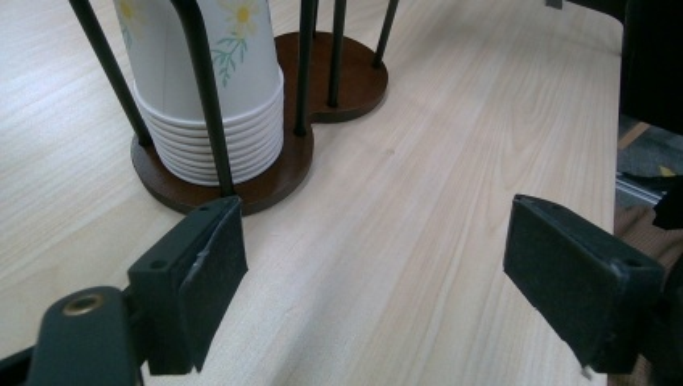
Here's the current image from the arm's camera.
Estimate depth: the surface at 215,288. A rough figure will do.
80 mm

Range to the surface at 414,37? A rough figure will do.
342 mm

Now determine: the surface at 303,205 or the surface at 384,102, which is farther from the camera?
The surface at 384,102

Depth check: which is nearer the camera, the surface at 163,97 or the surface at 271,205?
The surface at 163,97

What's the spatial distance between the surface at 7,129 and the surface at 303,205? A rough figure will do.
188 mm

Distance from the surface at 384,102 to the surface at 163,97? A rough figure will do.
169 mm

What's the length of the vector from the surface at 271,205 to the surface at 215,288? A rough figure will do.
121 mm

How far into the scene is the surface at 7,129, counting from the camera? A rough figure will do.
213 mm

